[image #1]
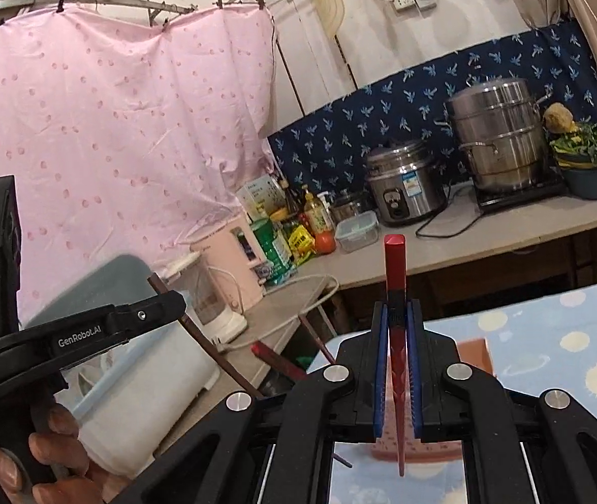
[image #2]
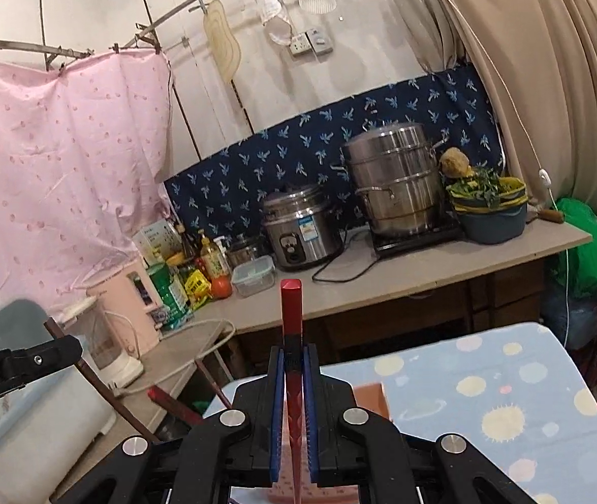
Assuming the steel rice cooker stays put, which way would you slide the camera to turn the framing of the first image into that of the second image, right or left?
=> right
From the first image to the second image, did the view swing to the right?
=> yes
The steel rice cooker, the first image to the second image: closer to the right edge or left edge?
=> left edge
